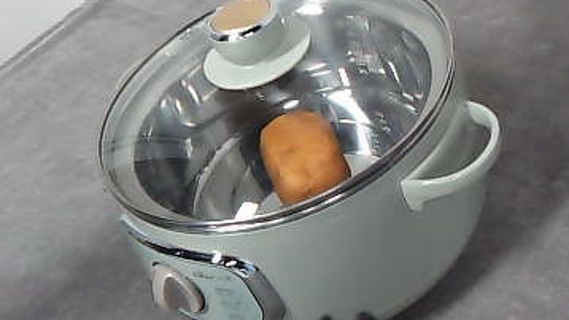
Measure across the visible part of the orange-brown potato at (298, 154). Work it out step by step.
True span: about 5.0 cm
Opposite edges: (267, 168), (336, 139)
Apparent span = sqrt((336 - 267)^2 + (168 - 139)^2) = 75 px
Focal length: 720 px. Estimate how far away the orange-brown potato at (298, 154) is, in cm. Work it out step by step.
Distance = focal length * true span / apparent span = 720 * 5.0 / 75 = 48.0 cm
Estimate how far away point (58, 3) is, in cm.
162.9
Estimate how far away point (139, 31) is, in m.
0.863
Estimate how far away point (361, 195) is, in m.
0.387
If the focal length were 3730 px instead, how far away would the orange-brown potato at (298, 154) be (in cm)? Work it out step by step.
Distance = focal length * true span / apparent span = 3730 * 5.0 / 75 = 248.7 cm
